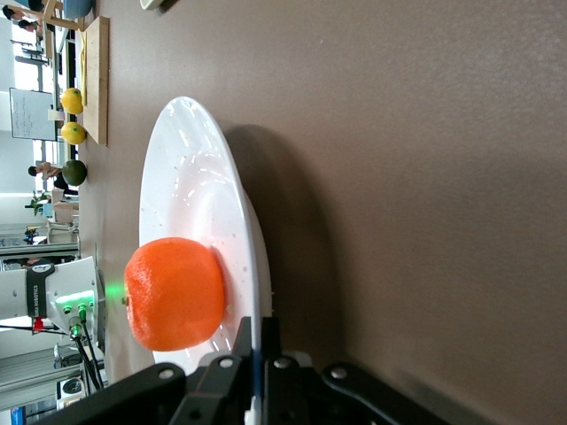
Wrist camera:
Q1. I want to know how far the spot at pixel (x=216, y=307) is from the camera.
1: 8.3 inches
2: 18.2 inches
A1. 1

Q2. Is the orange located at (x=174, y=294) nearer than 6 inches to the camera or not?
1: No
2: Yes
A2. 1

Q3. I'd like to know the distance between the spot at pixel (x=110, y=347) and the orange located at (x=174, y=294).
1: 39.9 inches
2: 27.3 inches
A3. 2

Q4. Could you figure out which of the spot at pixel (x=205, y=397) and the spot at pixel (x=132, y=60) is farther away?
1: the spot at pixel (x=205, y=397)
2: the spot at pixel (x=132, y=60)
A4. 2

Q5. The spot at pixel (x=205, y=397) from the spot at pixel (x=417, y=203), distance?
1: 2.3 inches
2: 3.5 inches
A5. 2

Q6. How far would I have to move to get from the spot at pixel (x=384, y=86) to the spot at pixel (x=216, y=307) in a straight line?
1: 6.2 inches
2: 3.5 inches
A6. 1

